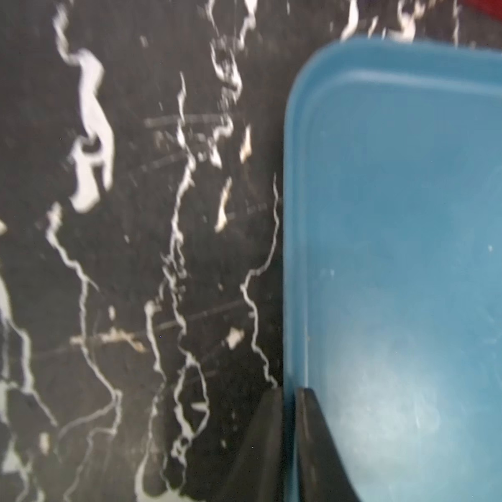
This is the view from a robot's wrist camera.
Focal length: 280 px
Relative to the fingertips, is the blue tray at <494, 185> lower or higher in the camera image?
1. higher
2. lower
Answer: 1.
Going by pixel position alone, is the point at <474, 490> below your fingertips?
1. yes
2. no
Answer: 1.
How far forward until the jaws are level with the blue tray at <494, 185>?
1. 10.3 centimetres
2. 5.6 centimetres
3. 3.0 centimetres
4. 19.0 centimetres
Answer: 2.
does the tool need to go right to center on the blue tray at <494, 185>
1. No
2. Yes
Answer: 2.
